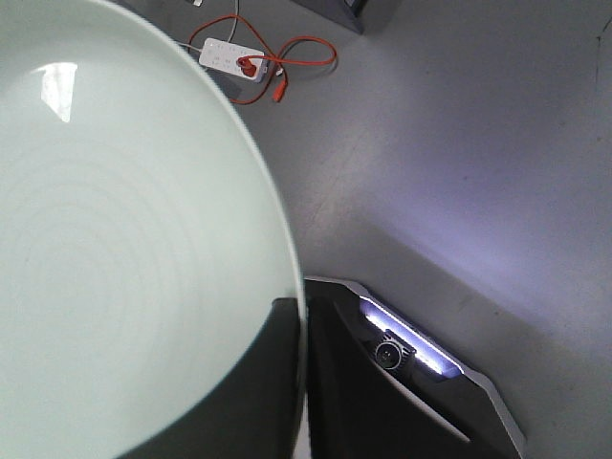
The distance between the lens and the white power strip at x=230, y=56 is 128.3 centimetres.
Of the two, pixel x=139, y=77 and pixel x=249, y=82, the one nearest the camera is pixel x=139, y=77.
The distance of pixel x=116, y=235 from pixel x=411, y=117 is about 102.6 centimetres.
